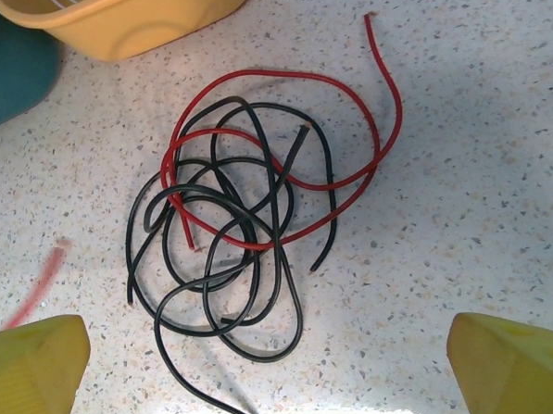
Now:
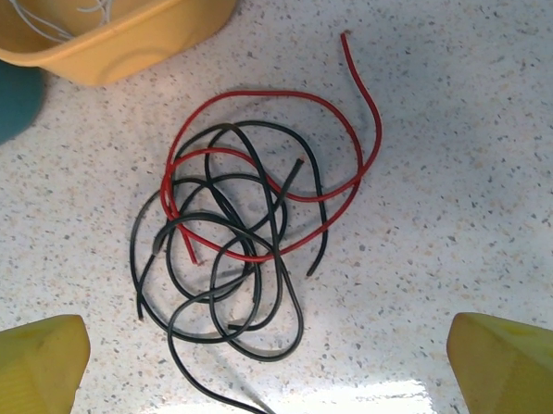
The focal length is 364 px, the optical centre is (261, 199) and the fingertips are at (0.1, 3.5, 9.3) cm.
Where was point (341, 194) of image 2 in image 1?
[354, 184]
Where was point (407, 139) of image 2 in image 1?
[430, 128]
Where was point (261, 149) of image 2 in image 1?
[272, 133]
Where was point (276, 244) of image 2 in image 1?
[276, 229]
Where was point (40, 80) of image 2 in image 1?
[55, 54]
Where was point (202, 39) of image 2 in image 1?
[219, 18]
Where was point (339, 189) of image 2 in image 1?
[351, 177]
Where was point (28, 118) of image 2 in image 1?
[41, 92]
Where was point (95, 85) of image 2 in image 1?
[109, 61]
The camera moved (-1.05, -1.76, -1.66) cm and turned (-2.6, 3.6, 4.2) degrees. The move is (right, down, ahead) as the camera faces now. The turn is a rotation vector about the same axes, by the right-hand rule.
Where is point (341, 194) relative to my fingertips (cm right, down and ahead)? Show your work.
Match in image 1: (354, 184)
Lens distortion: small
With the camera's turn undone = (354, 184) rotated by (2.6, -3.6, -4.2) degrees = (328, 162)
Parallax in y = 162 - 194 = -32 px
Pixels from centre = 162 - 199 = -37 px
Depth = (focal length * move down - pixels from centre * move ahead) / parallax = (364 * (-1.76) - (-37) * (-1.66)) / (-32) = (-640.64 - 61.42) / (-32) = -702.06 / (-32) = 21.9 cm
Right of the camera = (x - centre x) * depth / focal length = (341 - 261) * 21.9 / 364 = 4.8 cm
Down from the camera = (y - centre y) * depth / focal length = (194 - 199) * 21.9 / 364 = -0.3 cm
From the fingertips = (right, down, depth) - fingertips = (4.8, -0.3, 21.9) - (0.1, 3.5, 9.3) = (4.7, -3.8, 12.6) cm
Between the fingers? no
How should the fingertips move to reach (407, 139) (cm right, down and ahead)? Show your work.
Match in image 1: (430, 128)
Lens distortion: small
With the camera's turn undone = (430, 128) rotated by (2.6, -3.6, -4.2) degrees = (398, 102)
Parallax in y = 102 - 139 = -37 px
Pixels from centre = 102 - 199 = -97 px
Depth = (focal length * move down - pixels from centre * move ahead) / parallax = (364 * (-1.76) - (-97) * (-1.66)) / (-37) = (-640.64 - 161.02) / (-37) = -801.66 / (-37) = 21.7 cm
Right of the camera = (x - centre x) * depth / focal length = (407 - 261) * 21.7 / 364 = 8.7 cm
Down from the camera = (y - centre y) * depth / focal length = (139 - 199) * 21.7 / 364 = -3.6 cm
From the fingertips = (right, down, depth) - fingertips = (8.7, -3.6, 21.7) - (0.1, 3.5, 9.3) = (8.6, -7.1, 12.4) cm
Between the fingers? no
